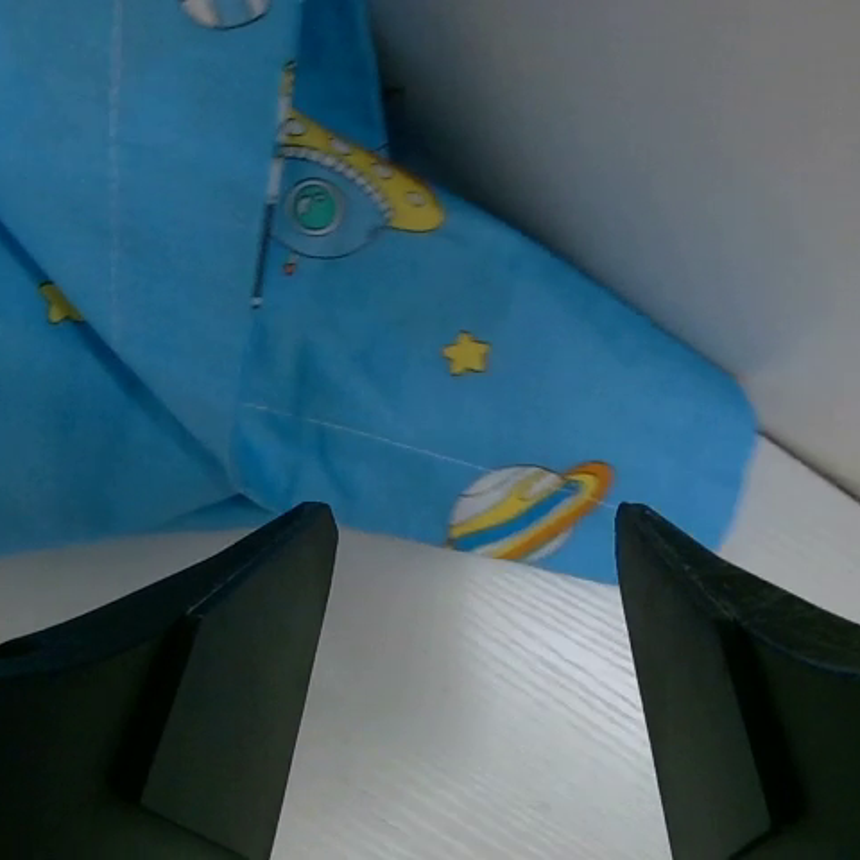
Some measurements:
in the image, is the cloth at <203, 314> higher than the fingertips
yes

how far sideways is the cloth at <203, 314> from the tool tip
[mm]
59mm to the left

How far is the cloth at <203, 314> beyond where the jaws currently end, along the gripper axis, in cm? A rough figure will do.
approx. 4cm

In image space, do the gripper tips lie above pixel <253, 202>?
no

